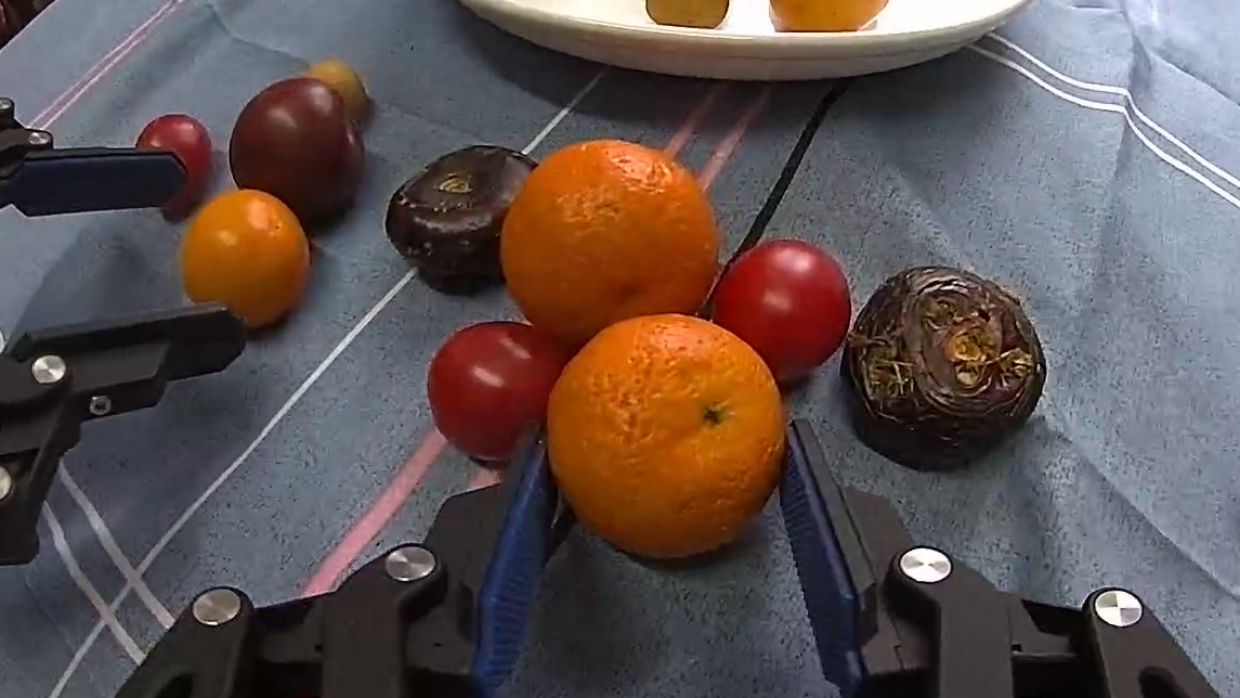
The real-world width of the orange fruit at [663, 419] is close to 0.040m.
